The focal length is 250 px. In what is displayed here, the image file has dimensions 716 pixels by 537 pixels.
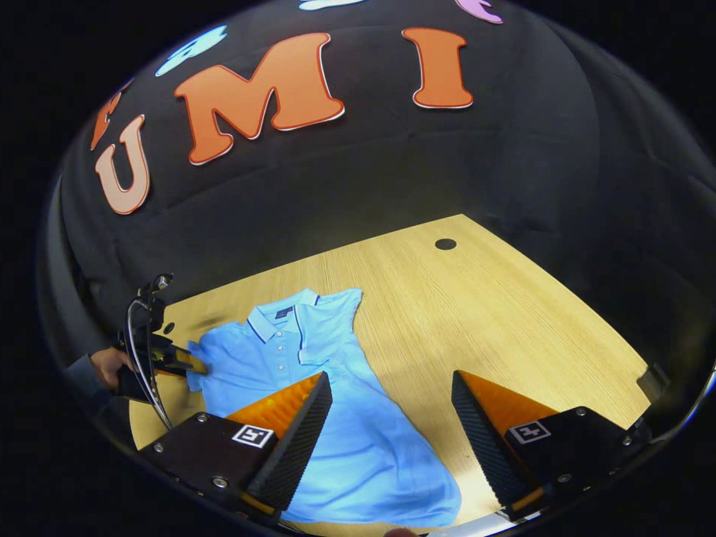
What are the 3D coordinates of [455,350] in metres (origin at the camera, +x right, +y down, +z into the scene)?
(0.138, 0.136, 0.305)

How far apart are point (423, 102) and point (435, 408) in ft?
2.12

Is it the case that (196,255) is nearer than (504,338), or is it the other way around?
(504,338)

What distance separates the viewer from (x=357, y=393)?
280 millimetres

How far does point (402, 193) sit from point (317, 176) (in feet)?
0.72

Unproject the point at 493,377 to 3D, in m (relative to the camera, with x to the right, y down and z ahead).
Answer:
(0.175, 0.165, 0.247)

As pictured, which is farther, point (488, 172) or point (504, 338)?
point (488, 172)

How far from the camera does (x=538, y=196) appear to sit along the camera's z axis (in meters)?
0.51

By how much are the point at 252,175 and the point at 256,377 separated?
464 mm

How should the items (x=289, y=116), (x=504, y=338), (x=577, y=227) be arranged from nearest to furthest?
(x=504, y=338) < (x=289, y=116) < (x=577, y=227)

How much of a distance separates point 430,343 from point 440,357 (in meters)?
0.03

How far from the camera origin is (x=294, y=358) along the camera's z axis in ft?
1.19

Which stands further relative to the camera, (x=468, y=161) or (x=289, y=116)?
(x=468, y=161)

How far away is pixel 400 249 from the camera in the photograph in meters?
0.58

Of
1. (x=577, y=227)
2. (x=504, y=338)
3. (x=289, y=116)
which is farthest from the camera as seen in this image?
(x=577, y=227)

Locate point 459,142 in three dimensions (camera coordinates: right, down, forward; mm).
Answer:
(238, -361, 475)

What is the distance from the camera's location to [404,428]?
22.2 centimetres

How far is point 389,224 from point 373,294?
271 mm

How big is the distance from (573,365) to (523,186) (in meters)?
0.56

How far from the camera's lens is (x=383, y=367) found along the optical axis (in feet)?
1.03

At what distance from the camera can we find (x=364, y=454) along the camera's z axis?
0.20 m

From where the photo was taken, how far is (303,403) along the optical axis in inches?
4.01

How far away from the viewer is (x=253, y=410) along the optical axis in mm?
90
